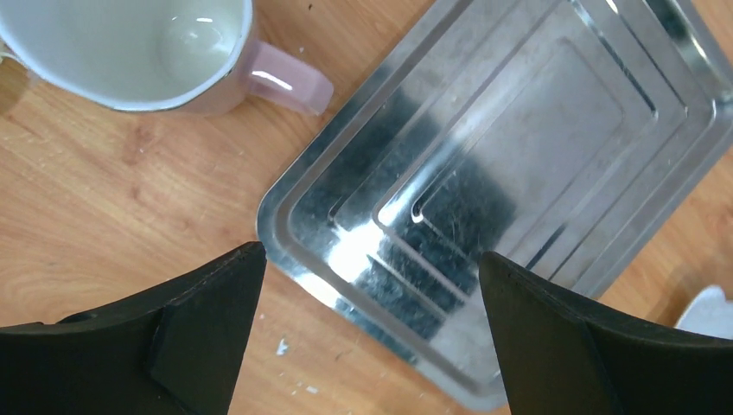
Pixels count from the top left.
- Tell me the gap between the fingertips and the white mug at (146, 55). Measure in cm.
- roughly 17.4 centimetres
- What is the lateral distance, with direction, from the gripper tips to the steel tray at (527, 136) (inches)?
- 4.5 inches right
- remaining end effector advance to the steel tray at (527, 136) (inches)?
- roughly 5.7 inches
